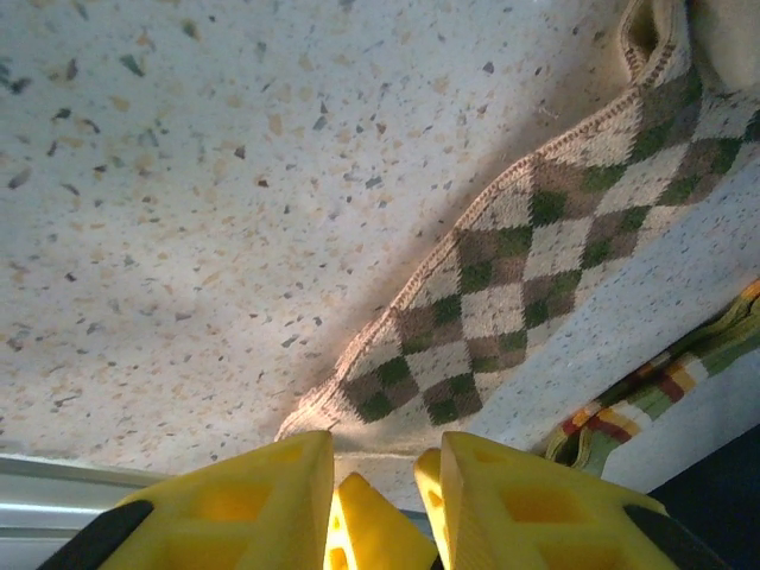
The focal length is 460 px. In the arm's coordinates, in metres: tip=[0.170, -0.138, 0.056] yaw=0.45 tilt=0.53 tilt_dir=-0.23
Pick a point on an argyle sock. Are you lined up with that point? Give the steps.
Argyle sock: at (534, 273)
Going straight down, the gripper lands at: (312, 294)
Offset right in the picture ~ 0.067 m
Offset up in the picture ~ -0.010 m, ignoring height (the point only appears above the landing spot because of the viewpoint)
Picture right, in the arm's axes = (cos(yaw), sin(yaw)) = (cos(0.45), sin(0.45)) = (0.900, 0.435)
Picture up, in the arm's axes = (-sin(yaw), cos(yaw)) = (-0.435, 0.900)
Move = offset right * picture right + offset up * picture up = 0.067 * (0.900, 0.435) + (-0.010) * (-0.435, 0.900) = (0.065, 0.020) m
Target = tip + move = (0.170, -0.138) + (0.065, 0.020) = (0.235, -0.118) m
Length of the move = sqrt(0.065**2 + 0.020**2) = 0.068 m
Lined up (within 0.02 m)? 0.068 >= 0.02, so no
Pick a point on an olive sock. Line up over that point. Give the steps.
Olive sock: at (665, 380)
Going straight down, the gripper lands at: (312, 294)
Offset right in the picture ~ 0.192 m
Offset up in the picture ~ -0.142 m
Picture right, in the arm's axes = (cos(yaw), sin(yaw)) = (cos(0.45), sin(0.45)) = (0.900, 0.435)
Picture up, in the arm's axes = (-sin(yaw), cos(yaw)) = (-0.435, 0.900)
Move = offset right * picture right + offset up * picture up = 0.192 * (0.900, 0.435) + (-0.142) * (-0.435, 0.900) = (0.235, -0.044) m
Target = tip + move = (0.170, -0.138) + (0.235, -0.044) = (0.405, -0.182) m
Length of the move = sqrt(0.235**2 + (-0.044)**2) = 0.239 m
Lined up before moving (within 0.02 m)? 0.239 >= 0.02, so no
